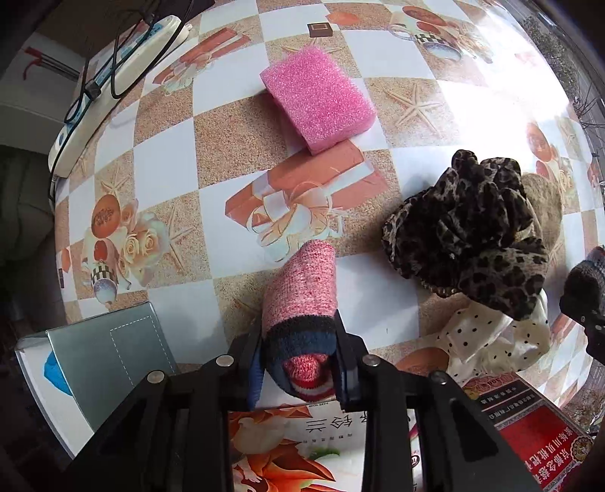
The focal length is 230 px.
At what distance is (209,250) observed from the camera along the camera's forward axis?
14.9cm

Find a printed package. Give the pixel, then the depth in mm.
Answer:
(295, 450), 98 mm

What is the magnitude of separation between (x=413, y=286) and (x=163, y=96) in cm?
25.4

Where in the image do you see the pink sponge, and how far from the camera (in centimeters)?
(320, 100), 11.4 centimeters

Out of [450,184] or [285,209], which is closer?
[450,184]

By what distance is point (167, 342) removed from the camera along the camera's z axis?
0.160 m

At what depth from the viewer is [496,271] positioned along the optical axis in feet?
0.241

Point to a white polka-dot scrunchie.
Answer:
(492, 341)

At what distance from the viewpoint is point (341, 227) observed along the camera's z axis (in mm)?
138

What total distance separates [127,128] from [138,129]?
0.066ft

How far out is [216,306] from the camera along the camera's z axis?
15.1 cm

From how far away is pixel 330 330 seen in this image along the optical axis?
0.083 metres

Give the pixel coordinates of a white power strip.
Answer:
(128, 73)

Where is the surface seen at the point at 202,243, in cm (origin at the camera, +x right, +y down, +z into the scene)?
(-6.5, -1.0, 15.0)

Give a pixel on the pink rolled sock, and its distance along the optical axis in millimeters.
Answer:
[303, 303], 87 millimeters

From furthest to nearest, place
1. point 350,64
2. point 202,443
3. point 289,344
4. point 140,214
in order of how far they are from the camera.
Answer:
point 140,214
point 350,64
point 289,344
point 202,443

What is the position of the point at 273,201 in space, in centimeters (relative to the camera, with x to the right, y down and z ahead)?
(-1.4, -3.5, 14.2)

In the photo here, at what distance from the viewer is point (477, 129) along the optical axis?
11.9 cm

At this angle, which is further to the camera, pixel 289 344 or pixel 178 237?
pixel 178 237

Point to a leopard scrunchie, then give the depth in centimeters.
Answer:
[473,235], 8.7 centimeters

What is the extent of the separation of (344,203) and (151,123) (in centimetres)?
17.8

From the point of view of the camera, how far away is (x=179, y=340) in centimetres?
15.8

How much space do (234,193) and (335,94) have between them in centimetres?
9.0
